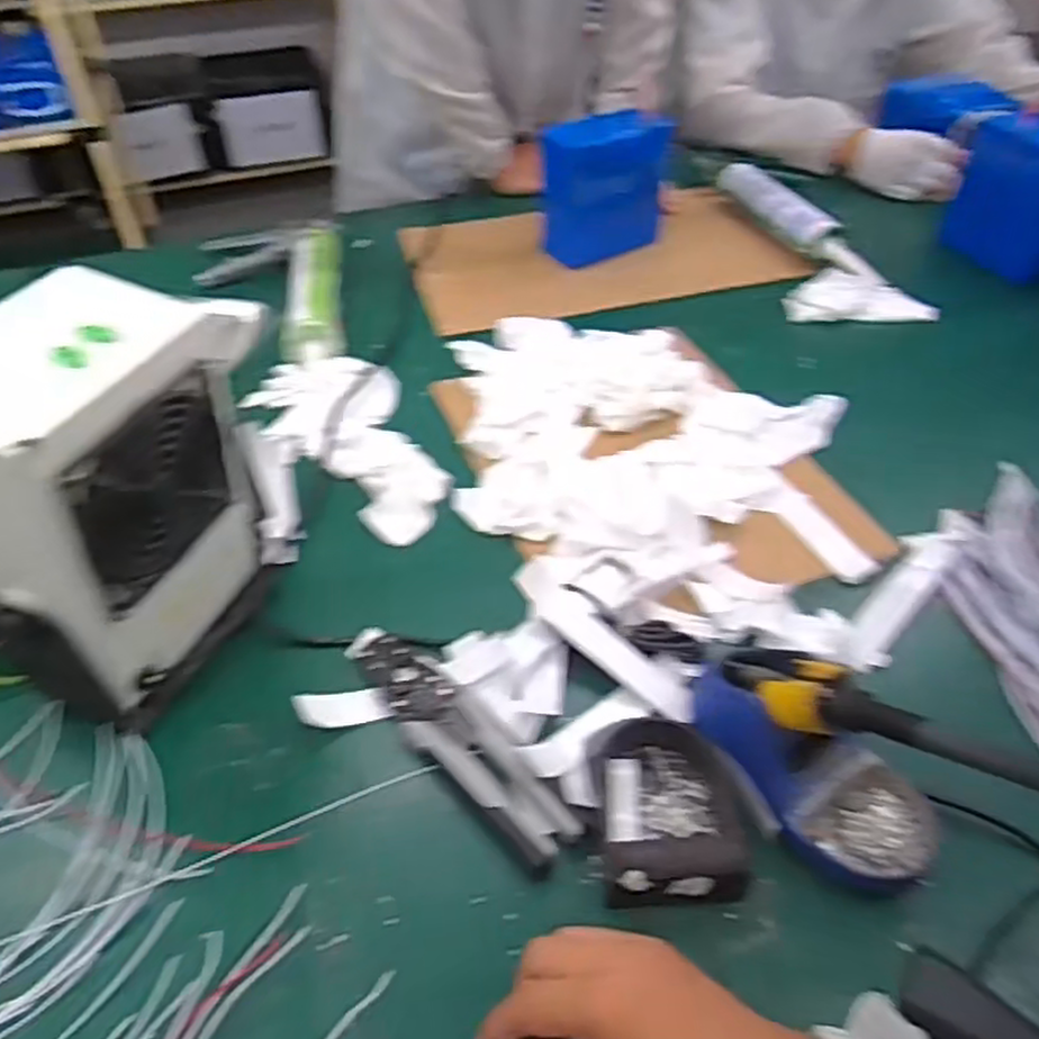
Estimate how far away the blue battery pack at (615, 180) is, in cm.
95.2
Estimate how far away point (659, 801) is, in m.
0.455
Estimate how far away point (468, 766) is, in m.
0.512
